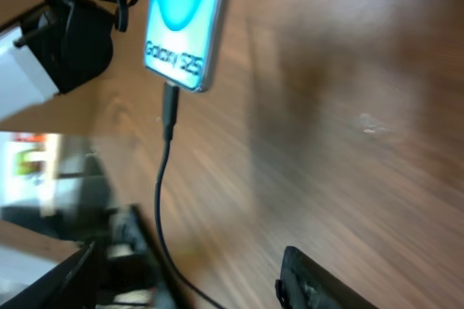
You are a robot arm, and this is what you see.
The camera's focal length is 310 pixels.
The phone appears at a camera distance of 6.0 in.
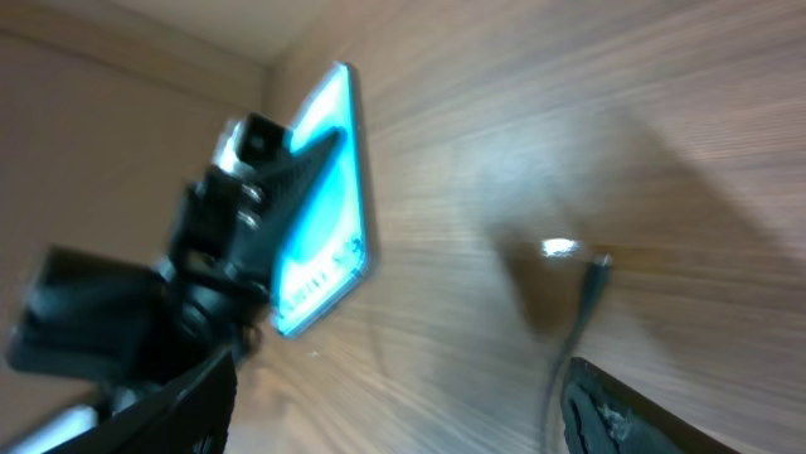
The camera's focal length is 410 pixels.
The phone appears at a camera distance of 6.5 in.
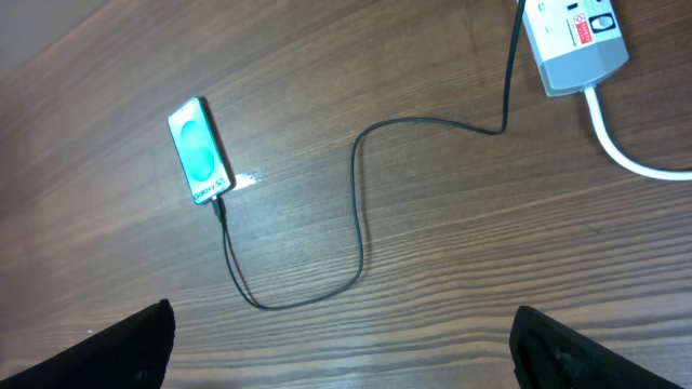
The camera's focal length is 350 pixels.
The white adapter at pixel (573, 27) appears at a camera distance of 12.3 in.
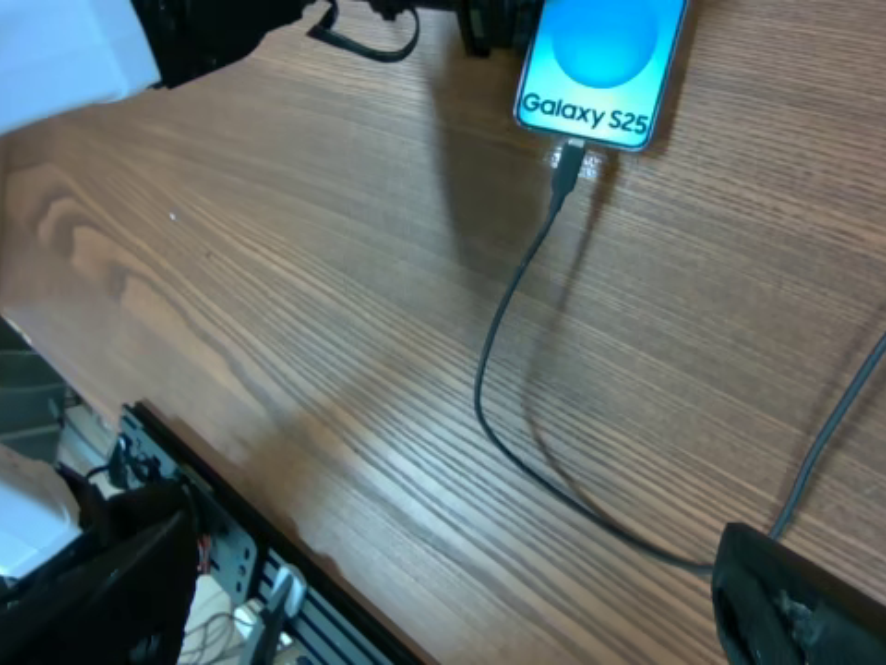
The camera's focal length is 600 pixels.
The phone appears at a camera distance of 11.5 in.
